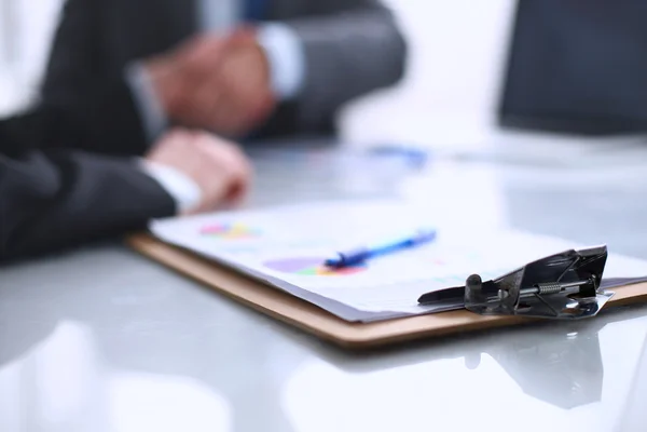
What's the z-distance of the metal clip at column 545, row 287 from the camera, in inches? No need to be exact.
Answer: 32 inches.
